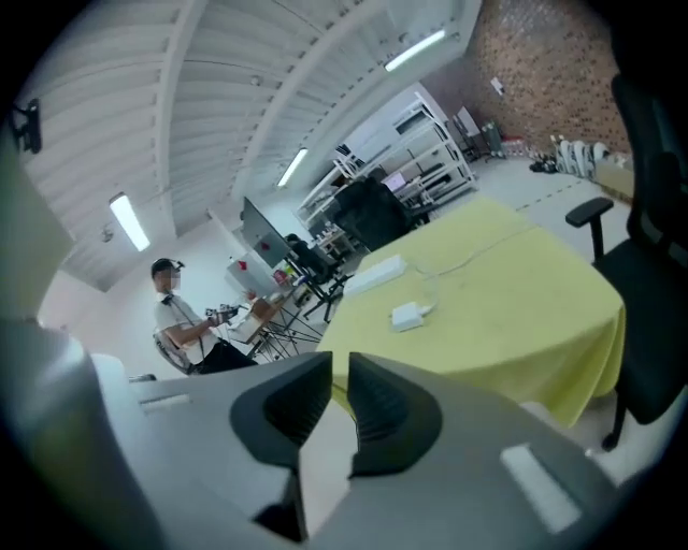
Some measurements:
- Say which is nearer to the lens: pixel (235, 201) or pixel (382, 241).
= pixel (382, 241)
- Say which is nearer to the lens: pixel (208, 183) or pixel (261, 188).
= pixel (208, 183)
- Say which is nearer to the lens: pixel (243, 149) or pixel (430, 168).
= pixel (243, 149)
